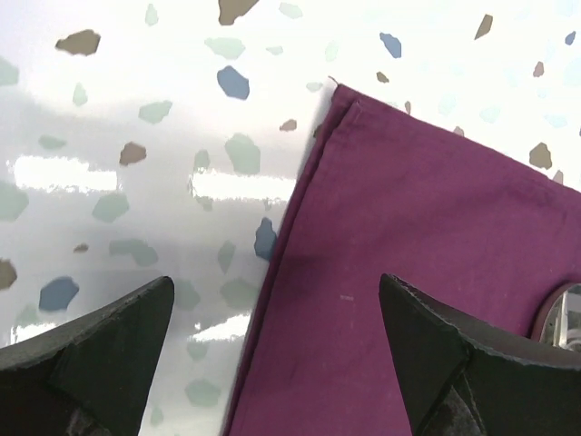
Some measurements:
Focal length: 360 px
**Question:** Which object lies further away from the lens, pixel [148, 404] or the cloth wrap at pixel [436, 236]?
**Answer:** cloth wrap at pixel [436, 236]

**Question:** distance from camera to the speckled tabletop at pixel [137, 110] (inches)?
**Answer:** 5.6

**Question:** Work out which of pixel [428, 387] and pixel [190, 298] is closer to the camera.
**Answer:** pixel [428, 387]

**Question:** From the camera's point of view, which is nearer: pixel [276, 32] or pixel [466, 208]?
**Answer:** pixel [276, 32]

